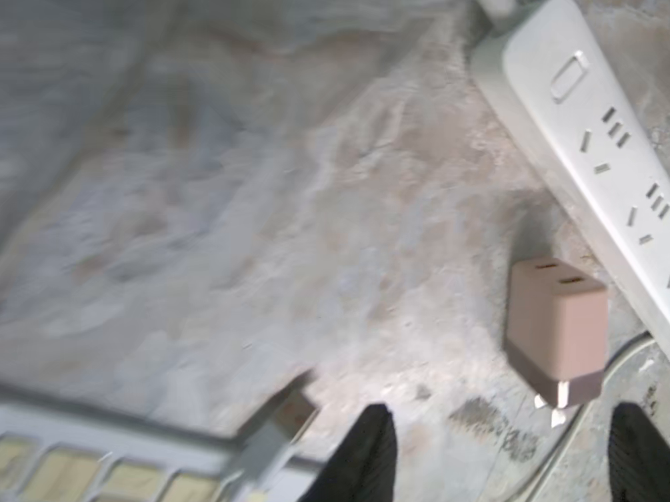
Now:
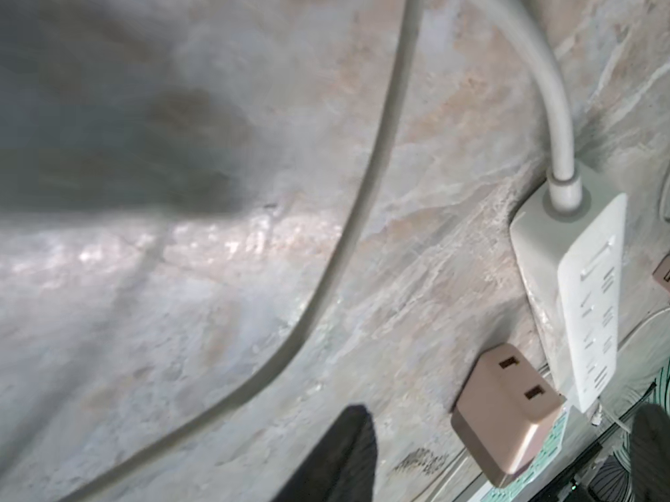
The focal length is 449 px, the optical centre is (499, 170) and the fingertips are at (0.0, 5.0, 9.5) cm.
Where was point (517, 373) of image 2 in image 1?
[555, 271]
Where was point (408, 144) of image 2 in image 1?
out of view
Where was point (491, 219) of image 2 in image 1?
[445, 62]
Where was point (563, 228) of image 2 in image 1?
[503, 38]
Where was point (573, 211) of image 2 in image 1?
[509, 19]
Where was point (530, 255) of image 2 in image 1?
[498, 98]
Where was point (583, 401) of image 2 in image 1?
out of view
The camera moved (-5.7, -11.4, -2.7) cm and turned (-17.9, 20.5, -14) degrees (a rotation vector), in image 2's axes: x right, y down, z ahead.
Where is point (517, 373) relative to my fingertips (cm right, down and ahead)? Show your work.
In image 1: (555, 271)
Lens distortion: small
Without the rotation = (555, 271) rotated by (17.9, -20.5, 14) degrees = (384, 120)
Shift in y = 120 - 373 = -253 px
Pixels from centre = 120 - 170 = -50 px
Depth = (focal length · move down - pixels from centre · move ahead) / shift = (449 · (-11.4) - (-50) · (-2.7)) / (-253) = (-5118.6 - 135) / (-253) = -5253.6 / (-253) = 20.8 cm
Right of the camera ≈ 0.8 cm
Down from the camera ≈ 8.8 cm
Offset = (right, down, depth) - fingertips = (0.8, 8.8, 20.8) - (0.0, 5.0, 9.5) = (0.8, 3.8, 11.3) cm
Is that point where the fingertips would close? no
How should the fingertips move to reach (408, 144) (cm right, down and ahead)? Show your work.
In image 1: out of view, so can't triangulate
Depth by eye ≈ 11.7 cm
Right of the camera = (x - centre x) · depth / focal length = (408 - 499) · 11.7 / 449 = -2.4 cm
Down from the camera = (y - centre y) · depth / focal length = (144 - 170) · 11.7 / 449 = -0.7 cm
Offset = (right, down, depth) - fingertips = (-2.4, -0.7, 11.7) - (0.0, 5.0, 9.5) = (-2.4, -5.7, 2.2) cm
Is that point where the fingertips would close? no
